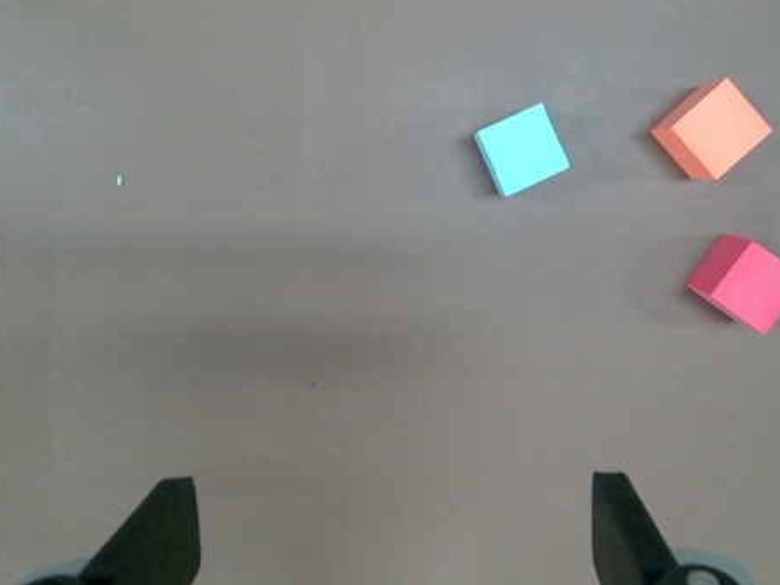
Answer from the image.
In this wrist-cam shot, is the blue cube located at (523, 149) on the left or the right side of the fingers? right
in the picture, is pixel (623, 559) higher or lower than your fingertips lower
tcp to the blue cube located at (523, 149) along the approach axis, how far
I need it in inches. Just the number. 16.0
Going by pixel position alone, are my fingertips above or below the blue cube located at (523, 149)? below
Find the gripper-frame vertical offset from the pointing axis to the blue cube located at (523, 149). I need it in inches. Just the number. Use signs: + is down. -3.6
